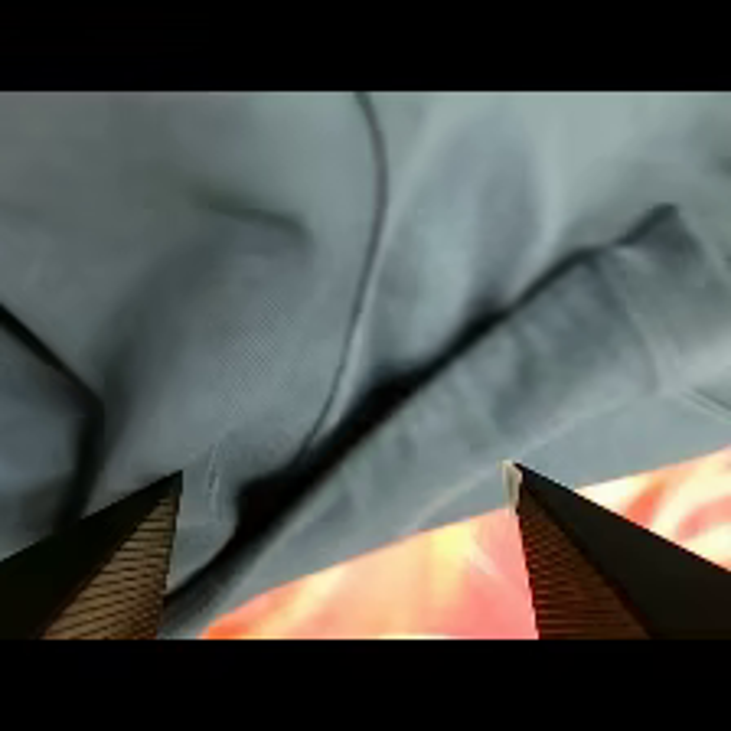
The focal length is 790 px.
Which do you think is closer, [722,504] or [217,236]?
[217,236]

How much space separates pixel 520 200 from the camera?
215mm

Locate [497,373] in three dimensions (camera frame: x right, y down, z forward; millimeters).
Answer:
(47, -1, 235)

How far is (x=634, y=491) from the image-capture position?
1.035 feet

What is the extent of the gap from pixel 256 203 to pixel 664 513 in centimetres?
22.9

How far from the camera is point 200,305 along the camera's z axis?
7.41 inches

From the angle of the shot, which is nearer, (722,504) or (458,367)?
(458,367)

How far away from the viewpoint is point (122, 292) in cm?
19.1

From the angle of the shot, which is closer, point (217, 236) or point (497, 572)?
point (217, 236)

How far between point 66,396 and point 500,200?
125 mm

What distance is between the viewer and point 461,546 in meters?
0.300

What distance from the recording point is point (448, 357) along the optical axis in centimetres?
23.2

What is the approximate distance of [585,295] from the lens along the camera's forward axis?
0.770 ft

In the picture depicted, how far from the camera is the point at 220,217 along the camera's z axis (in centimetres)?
18.8

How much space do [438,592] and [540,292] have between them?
0.132 meters

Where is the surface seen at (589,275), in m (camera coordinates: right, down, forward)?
(0.074, -0.031, 0.234)

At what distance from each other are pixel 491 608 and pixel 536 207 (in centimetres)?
17.1

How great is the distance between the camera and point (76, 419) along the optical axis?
0.196 metres

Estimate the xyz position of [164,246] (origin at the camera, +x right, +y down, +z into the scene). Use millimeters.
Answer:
(-42, -32, 189)

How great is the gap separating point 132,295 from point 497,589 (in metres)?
0.197

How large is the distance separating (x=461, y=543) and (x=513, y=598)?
3.9 centimetres
